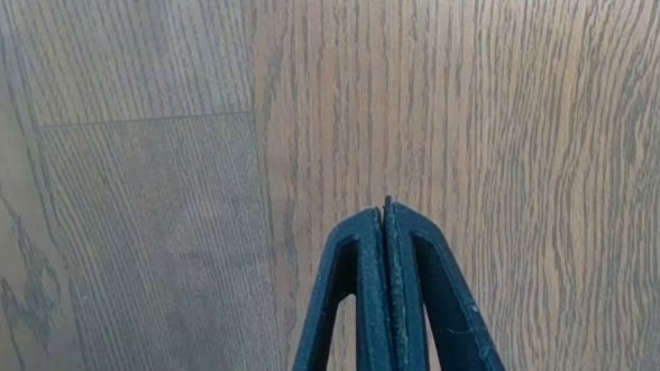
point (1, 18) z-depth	0.400 m.
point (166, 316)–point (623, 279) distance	0.286 m.
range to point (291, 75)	0.409 m.
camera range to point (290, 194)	0.426 m.
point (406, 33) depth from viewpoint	0.403 m.
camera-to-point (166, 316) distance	0.448 m.
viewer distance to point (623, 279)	0.442 m.
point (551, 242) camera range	0.435 m.
